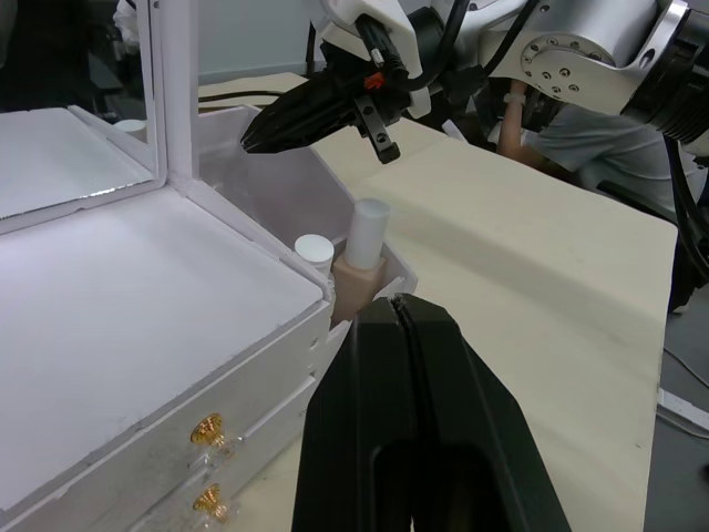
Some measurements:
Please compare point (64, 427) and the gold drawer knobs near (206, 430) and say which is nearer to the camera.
point (64, 427)

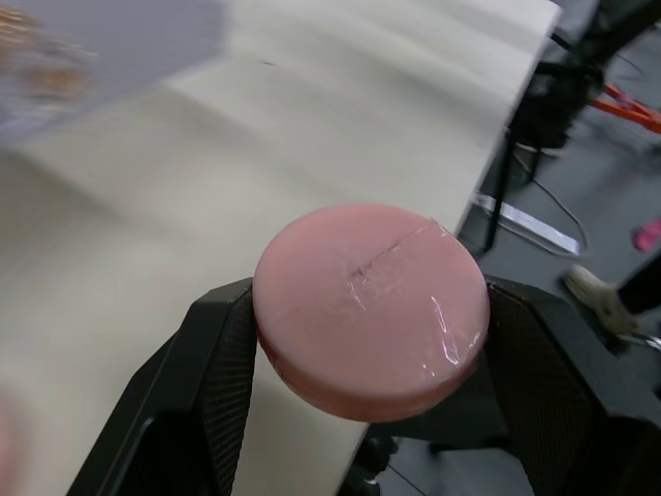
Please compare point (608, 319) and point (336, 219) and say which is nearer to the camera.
point (336, 219)

